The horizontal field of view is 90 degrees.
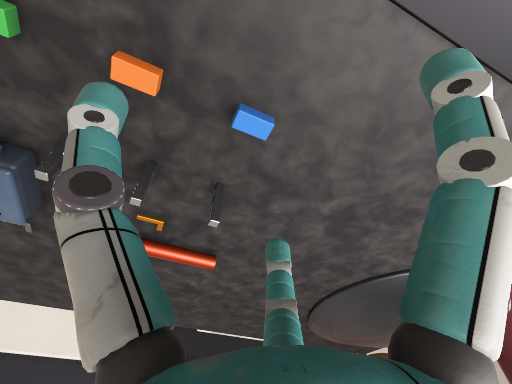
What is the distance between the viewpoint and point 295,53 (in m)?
0.317

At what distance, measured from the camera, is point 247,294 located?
0.810 meters

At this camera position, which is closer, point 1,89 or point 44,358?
point 1,89

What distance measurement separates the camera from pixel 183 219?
21.56 inches

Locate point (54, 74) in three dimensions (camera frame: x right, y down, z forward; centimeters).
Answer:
(-26.3, -15.4, 33.7)

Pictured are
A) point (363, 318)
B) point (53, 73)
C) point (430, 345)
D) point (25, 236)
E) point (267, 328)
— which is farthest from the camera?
point (363, 318)

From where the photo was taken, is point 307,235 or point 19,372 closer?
point 307,235

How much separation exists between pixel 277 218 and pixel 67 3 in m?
0.447

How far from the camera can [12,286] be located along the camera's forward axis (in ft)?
2.571

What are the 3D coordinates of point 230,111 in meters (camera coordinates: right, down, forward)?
(-0.037, -0.116, 0.372)

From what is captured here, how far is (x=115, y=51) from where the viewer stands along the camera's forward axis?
317 millimetres

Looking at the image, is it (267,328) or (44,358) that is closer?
(267,328)

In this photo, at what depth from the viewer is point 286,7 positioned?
0.931 feet

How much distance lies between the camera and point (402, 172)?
450 mm

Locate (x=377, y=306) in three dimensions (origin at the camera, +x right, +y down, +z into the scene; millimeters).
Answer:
(365, 344, 773)

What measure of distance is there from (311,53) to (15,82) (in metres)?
0.392

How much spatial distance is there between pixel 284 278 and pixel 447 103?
0.102 meters

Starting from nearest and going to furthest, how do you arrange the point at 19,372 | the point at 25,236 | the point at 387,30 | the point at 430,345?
the point at 430,345 → the point at 387,30 → the point at 25,236 → the point at 19,372

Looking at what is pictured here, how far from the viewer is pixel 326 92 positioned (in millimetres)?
351

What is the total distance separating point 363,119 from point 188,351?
1.461 meters

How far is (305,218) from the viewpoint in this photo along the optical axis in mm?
542

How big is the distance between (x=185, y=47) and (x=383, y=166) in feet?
1.165

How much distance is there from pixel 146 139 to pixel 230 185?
16.0 centimetres
